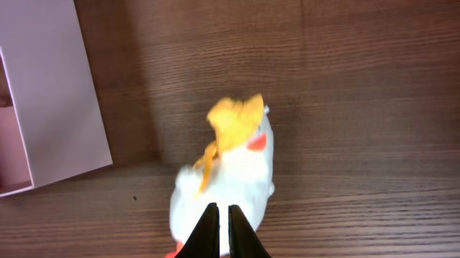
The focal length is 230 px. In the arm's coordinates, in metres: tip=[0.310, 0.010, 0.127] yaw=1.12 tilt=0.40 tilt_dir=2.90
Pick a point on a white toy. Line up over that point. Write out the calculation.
White toy: pixel (227, 180)
Where the gripper would land: (236, 174)
Gap right in the image ≈ -0.006 m
Gap up in the image ≈ -0.003 m
Image right, in the arm's axes = (cos(yaw), sin(yaw)) = (cos(1.12), sin(1.12)) = (0.436, 0.900)
Image up, in the arm's axes = (-sin(yaw), cos(yaw)) = (-0.900, 0.436)
Move = gap right × image right + gap up × image up = -0.006 × (0.436, 0.900) + (-0.003) × (-0.900, 0.436) = (0.000, -0.007) m
New position = tip + move = (0.310, 0.010) + (0.000, -0.007) = (0.310, 0.003) m
Distance to move = √(0.000² + (-0.007)²) = 0.007 m
Lined up before moving (within 0.02 m)? 0.007 < 0.02, so yes
